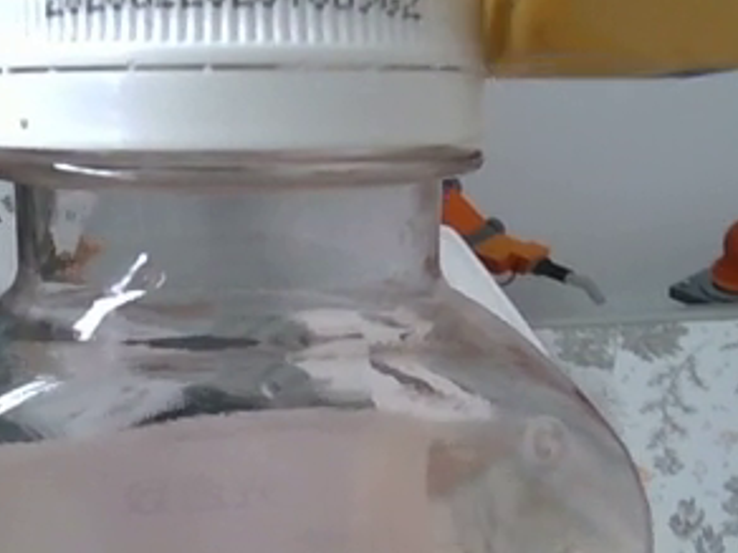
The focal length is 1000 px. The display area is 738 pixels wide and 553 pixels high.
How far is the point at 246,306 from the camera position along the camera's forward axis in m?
0.072

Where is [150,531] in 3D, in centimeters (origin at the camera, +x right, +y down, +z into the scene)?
(-1.5, 1.7, 6.5)

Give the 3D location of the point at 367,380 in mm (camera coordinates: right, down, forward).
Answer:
(0, 7, 71)

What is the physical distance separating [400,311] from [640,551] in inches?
1.08

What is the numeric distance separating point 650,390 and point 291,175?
2.110 feet

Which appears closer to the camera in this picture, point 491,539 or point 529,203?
point 491,539

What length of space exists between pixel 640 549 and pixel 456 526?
19 mm

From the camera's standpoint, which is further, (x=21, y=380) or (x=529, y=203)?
(x=529, y=203)

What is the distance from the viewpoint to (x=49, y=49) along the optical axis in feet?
0.214

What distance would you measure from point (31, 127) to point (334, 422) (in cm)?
2.9

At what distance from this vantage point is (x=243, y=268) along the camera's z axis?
0.238 feet

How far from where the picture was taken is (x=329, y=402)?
0.227 ft

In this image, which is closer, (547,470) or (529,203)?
(547,470)

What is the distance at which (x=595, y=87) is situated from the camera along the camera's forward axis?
71.2cm

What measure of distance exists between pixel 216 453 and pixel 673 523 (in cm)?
57.0

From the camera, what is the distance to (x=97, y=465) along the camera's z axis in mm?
65

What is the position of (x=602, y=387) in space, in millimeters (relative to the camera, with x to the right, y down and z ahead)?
(155, 76, 686)

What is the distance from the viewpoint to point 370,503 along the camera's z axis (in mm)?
68

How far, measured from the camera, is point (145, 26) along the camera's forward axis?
0.064 m

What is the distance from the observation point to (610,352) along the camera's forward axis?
0.713 metres

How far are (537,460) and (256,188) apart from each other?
0.029 meters
